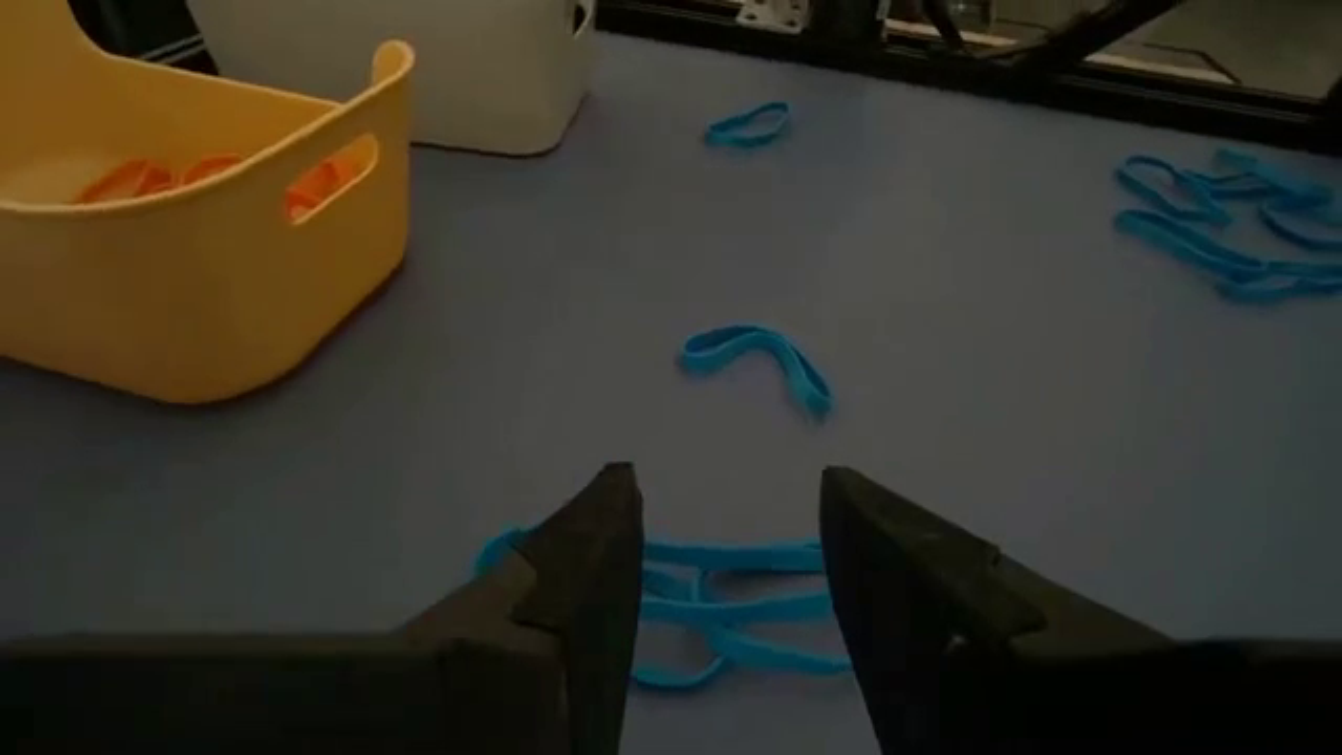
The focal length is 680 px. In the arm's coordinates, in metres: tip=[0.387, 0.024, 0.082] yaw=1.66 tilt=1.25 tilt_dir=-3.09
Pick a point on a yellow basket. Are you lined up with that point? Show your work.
Yellow basket: pixel (175, 290)
Where the gripper would land, going straight down: (681, 730)
Offset right in the image ≈ -0.140 m
Offset up in the image ≈ 0.078 m
Image right, in the arm's axes = (cos(yaw), sin(yaw)) = (cos(1.66), sin(1.66)) = (-0.089, 0.996)
Image up, in the arm's axes = (-sin(yaw), cos(yaw)) = (-0.996, -0.089)
Move = offset right × image right + offset up × image up = -0.140 × (-0.089, 0.996) + 0.078 × (-0.996, -0.089) = (-0.065, -0.146) m
Goal = tip + move = (0.387, 0.024) + (-0.065, -0.146) = (0.322, -0.122) m
Length of the move = √((-0.065)² + (-0.146)²) = 0.160 m
Lined up (within 0.02 m)? 0.160 ≥ 0.02, so no
